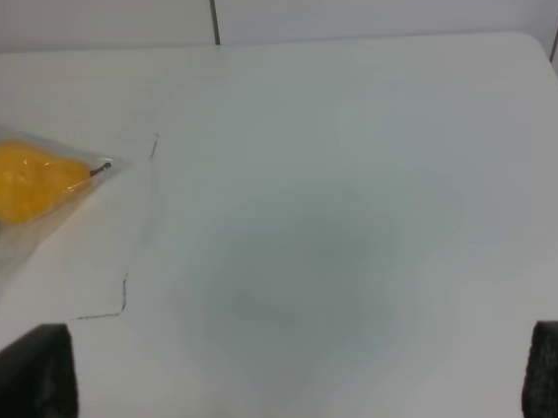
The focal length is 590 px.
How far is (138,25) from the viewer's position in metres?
0.684

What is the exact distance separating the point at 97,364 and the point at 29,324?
67 mm

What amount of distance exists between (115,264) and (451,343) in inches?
10.48

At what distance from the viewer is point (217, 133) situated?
0.585 metres

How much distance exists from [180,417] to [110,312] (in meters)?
0.106

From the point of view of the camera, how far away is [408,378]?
0.400m

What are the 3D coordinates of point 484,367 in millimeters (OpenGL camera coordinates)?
(137, -105, -398)

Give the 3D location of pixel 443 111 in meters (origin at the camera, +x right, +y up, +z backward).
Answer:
(0.160, 0.095, -0.583)

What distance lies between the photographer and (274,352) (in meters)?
0.420

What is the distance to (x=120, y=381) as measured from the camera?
0.414m

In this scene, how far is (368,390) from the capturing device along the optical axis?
0.396 m

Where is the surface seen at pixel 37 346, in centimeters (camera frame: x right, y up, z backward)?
(-4.2, -2.4, -10.5)

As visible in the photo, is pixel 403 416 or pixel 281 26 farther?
pixel 281 26

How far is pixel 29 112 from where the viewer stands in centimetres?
63.0

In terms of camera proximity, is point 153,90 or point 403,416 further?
point 153,90

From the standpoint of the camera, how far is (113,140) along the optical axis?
58.8 cm

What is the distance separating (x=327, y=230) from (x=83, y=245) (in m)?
0.205

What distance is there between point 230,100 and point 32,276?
0.264m

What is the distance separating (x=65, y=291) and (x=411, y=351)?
0.880ft

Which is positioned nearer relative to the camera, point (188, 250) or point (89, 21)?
point (188, 250)

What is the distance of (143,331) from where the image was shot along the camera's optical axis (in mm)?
439
